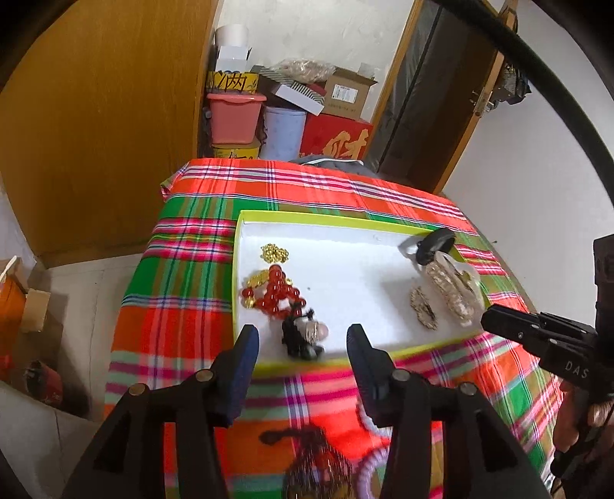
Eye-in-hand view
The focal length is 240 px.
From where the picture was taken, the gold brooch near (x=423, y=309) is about 0.22 meters away.
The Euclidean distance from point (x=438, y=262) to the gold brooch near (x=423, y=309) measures 0.06 meters.
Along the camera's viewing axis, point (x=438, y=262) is 0.24 meters out.
